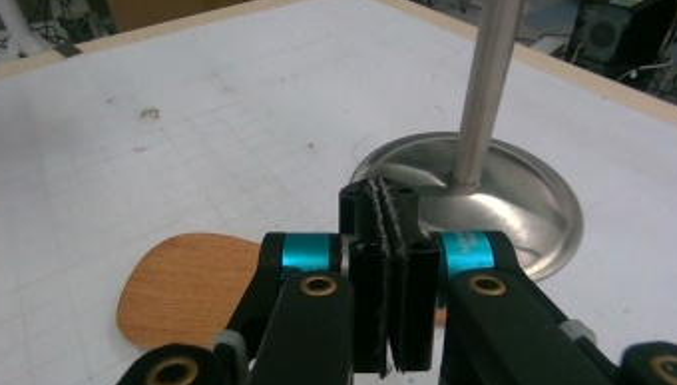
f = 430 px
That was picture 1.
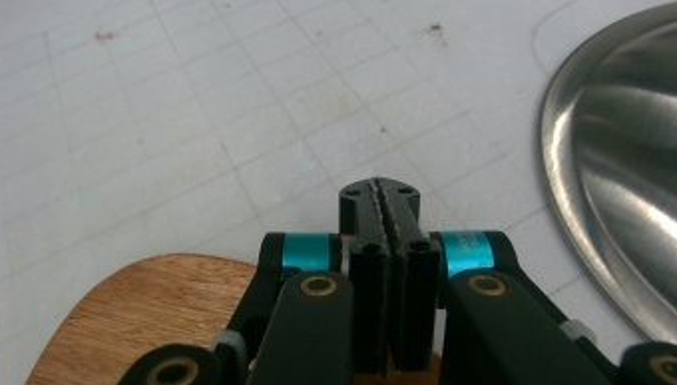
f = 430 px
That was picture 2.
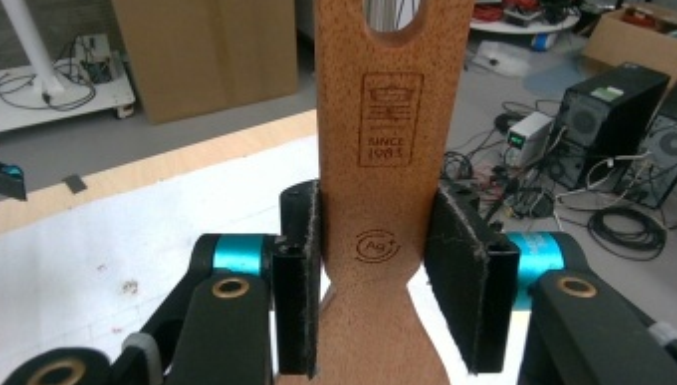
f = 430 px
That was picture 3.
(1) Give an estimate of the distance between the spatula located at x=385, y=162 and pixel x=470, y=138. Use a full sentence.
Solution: The vector from the spatula located at x=385, y=162 to pixel x=470, y=138 has a length of 195.2 cm.
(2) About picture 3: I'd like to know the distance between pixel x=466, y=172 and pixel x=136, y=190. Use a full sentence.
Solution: Between pixel x=466, y=172 and pixel x=136, y=190, the distance is 136.4 cm.
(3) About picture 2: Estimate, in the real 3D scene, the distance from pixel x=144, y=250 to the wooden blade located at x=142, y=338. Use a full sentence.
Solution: The distance separating pixel x=144, y=250 and the wooden blade located at x=142, y=338 is roughly 3.1 cm.
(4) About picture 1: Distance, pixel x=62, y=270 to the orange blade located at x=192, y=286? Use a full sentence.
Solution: A string stretched from pixel x=62, y=270 to the orange blade located at x=192, y=286 would measure 8.7 cm.
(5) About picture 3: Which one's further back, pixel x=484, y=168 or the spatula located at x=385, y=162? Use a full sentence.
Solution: Of pixel x=484, y=168 and the spatula located at x=385, y=162, the one farther from the camera is pixel x=484, y=168.
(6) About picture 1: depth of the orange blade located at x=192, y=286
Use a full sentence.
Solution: Relative to the camera, the orange blade located at x=192, y=286 sits at a depth of 23.1 cm.
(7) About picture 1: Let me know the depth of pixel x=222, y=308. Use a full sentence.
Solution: The z-distance from the camera to pixel x=222, y=308 is 21.9 cm.
